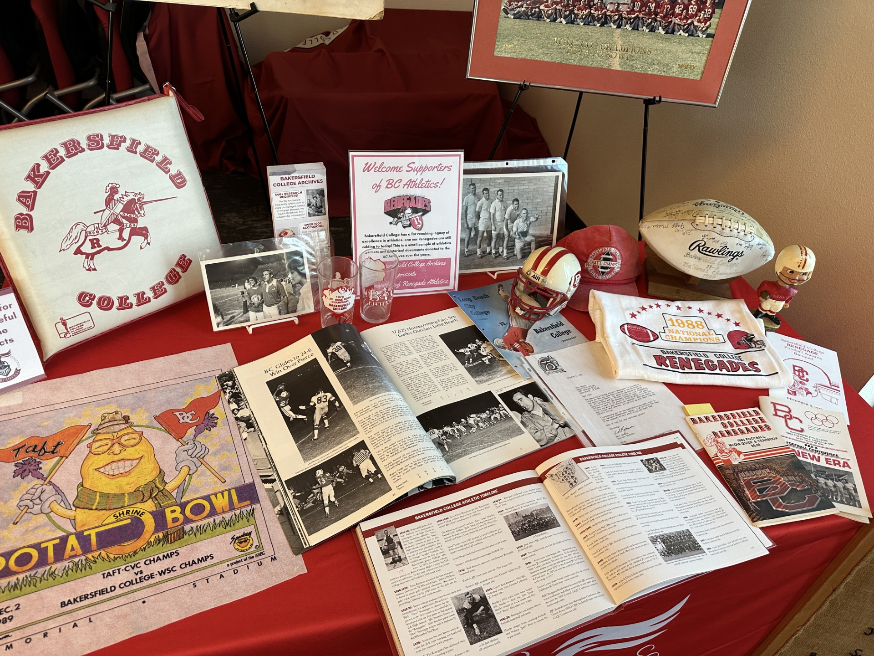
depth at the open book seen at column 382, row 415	976 millimeters
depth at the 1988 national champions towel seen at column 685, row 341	1177 millimeters
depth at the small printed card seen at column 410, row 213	1216 millimeters
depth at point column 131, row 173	1051 millimeters
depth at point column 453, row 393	1066 millimeters
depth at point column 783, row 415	1074 millimeters
